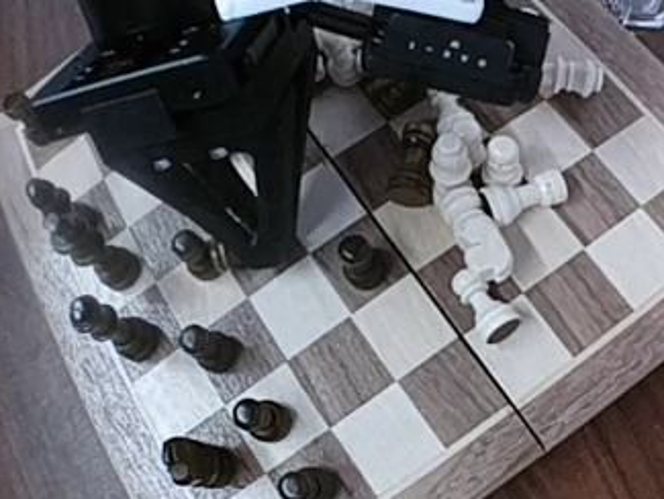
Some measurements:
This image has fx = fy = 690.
> Between the surface at <362, 174> and the surface at <389, 256>, what's the distance in cm? Tell me briefly.
Looks like 3.7 centimeters.
> From where this photo was taken, how far away is the surface at <362, 174> in cm? Tell me briefly.
Close to 28.0 centimeters.
> Can you see whether the surface at <383, 91> or the surface at <291, 11> is farther from the camera? Tell me briefly.
Probably the surface at <383, 91>.
> Tell me if the surface at <191, 412> is beyond 40 centimeters from the camera.
no
> What is the distance between the camera and the surface at <389, 256> in cm? Tell me briefly.
Looks like 26.5 centimeters.
> how far is it the surface at <581, 371> to the surface at <191, 412>
Measure in cm. Tell me briefly.
Around 14.8 centimeters.
> Judge whether the surface at <346, 358> lies more than 60 centimeters away from the camera.
no
